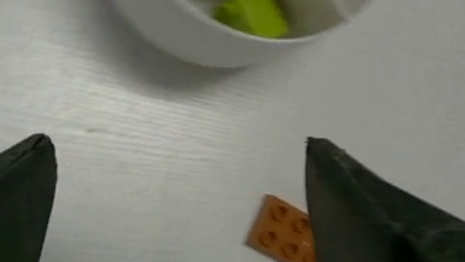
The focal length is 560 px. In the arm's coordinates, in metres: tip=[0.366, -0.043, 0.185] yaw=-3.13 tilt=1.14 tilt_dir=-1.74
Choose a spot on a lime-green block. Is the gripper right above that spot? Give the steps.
Lime-green block: at (252, 10)
Going straight down, the gripper lands at: (81, 182)
Gap right in the image ≈ 0.075 m
Gap up in the image ≈ 0.086 m
Image right, in the arm's axes = (cos(yaw), sin(yaw)) = (cos(-3.13), sin(-3.13)) = (-1.000, -0.012)
Image up, in the arm's axes = (-sin(yaw), cos(yaw)) = (0.012, -1.000)
Move = gap right × image right + gap up × image up = 0.075 × (-1.000, -0.012) + 0.086 × (0.012, -1.000) = (-0.074, -0.087) m
Target = tip + move = (0.366, -0.043) + (-0.074, -0.087) = (0.292, -0.130) m
Length of the move = √((-0.074)² + (-0.087)²) = 0.114 m
Lined up (within 0.02 m)? 0.114 ≥ 0.02, so no
